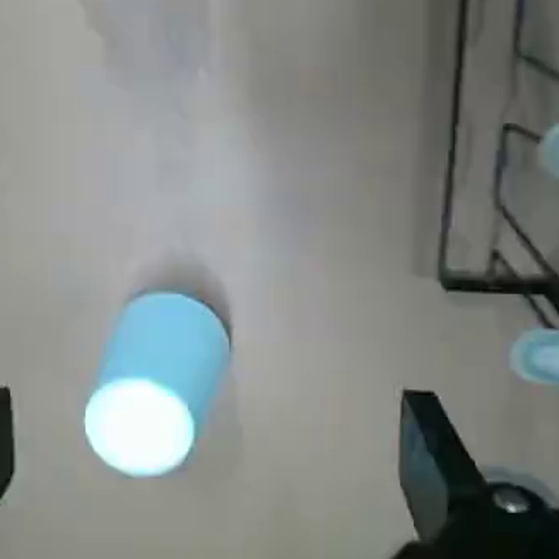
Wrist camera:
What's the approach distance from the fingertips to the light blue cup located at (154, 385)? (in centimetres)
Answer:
15.7 cm
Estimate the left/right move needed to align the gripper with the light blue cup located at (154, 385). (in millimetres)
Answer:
left by 39 mm
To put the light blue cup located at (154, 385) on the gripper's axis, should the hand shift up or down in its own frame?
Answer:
down
